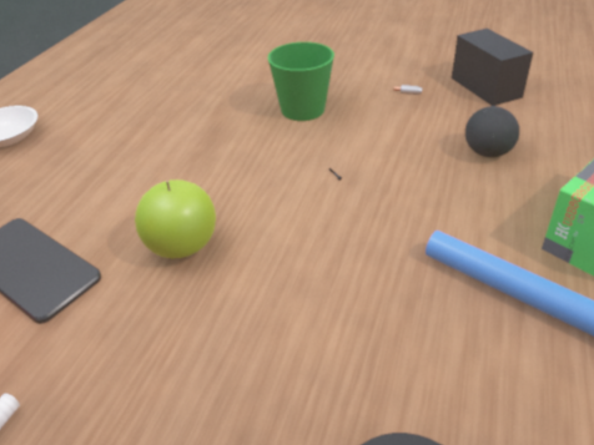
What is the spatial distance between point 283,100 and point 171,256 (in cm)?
27.7

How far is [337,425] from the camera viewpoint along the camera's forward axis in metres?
0.396

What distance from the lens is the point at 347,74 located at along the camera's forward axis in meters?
0.785

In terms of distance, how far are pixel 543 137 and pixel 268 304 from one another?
39.3cm

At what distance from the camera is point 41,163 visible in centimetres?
64.6

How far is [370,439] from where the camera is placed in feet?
1.261

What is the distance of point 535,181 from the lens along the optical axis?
0.586 metres

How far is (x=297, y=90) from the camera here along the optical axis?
0.655 meters

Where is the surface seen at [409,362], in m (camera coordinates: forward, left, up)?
(0.431, -0.085, -0.104)

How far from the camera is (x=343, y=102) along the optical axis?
724 millimetres

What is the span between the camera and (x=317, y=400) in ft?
1.346

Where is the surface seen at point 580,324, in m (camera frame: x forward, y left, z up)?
(0.435, -0.215, -0.076)
